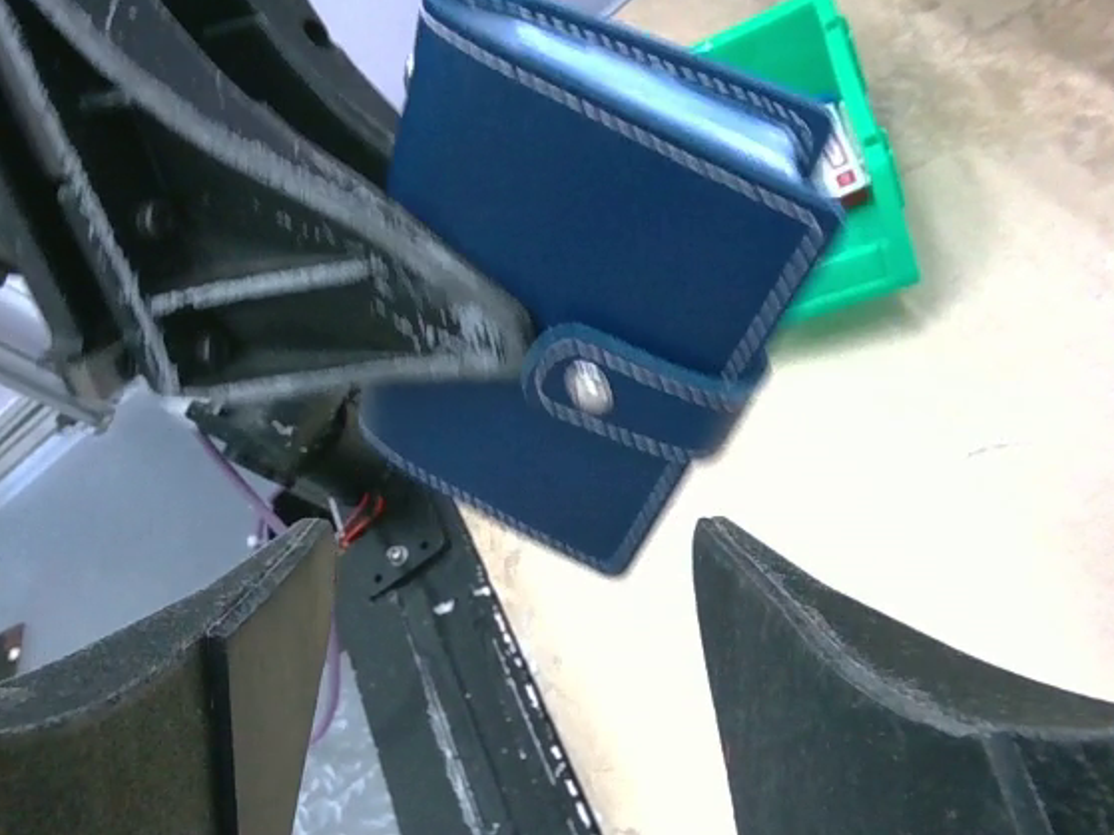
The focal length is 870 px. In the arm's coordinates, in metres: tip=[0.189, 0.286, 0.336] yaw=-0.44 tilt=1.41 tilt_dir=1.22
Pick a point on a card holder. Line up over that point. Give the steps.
Card holder: pixel (602, 164)
Where the gripper would land: (874, 762)
Gap right in the picture ~ 0.032 m, ignoring height (the point only appears left of the landing spot because of the viewpoint)
Gap up in the picture ~ 0.048 m
Picture right, in the arm's axes = (cos(yaw), sin(yaw)) = (cos(-0.44), sin(-0.44)) = (0.905, -0.426)
Picture up, in the arm's axes = (-sin(yaw), cos(yaw)) = (0.426, 0.905)
Move = gap right * picture right + gap up * picture up = 0.032 * (0.905, -0.426) + 0.048 * (0.426, 0.905) = (0.049, 0.030) m
Goal = tip + move = (0.189, 0.286) + (0.049, 0.030) = (0.238, 0.316) m
Distance to move = sqrt(0.049**2 + 0.030**2) = 0.057 m
Lined up to begin with (within 0.02 m)? 0.057 >= 0.02, so no
